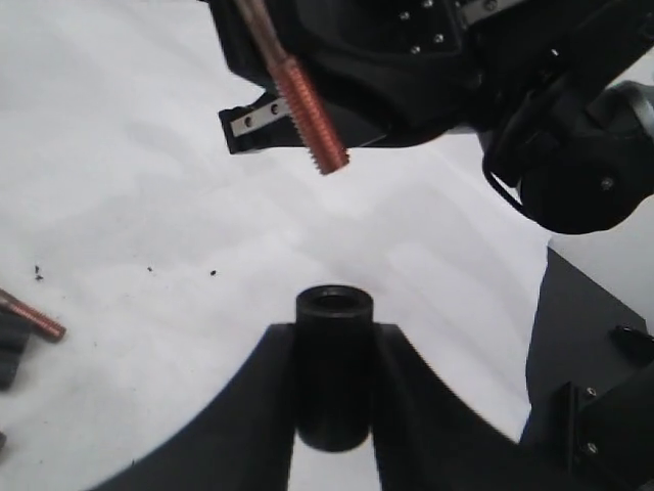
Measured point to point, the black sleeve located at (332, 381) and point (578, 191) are 17.9 cm apart.
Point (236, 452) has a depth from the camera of 6.7 cm.
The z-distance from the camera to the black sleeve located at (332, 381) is 10.2 cm.
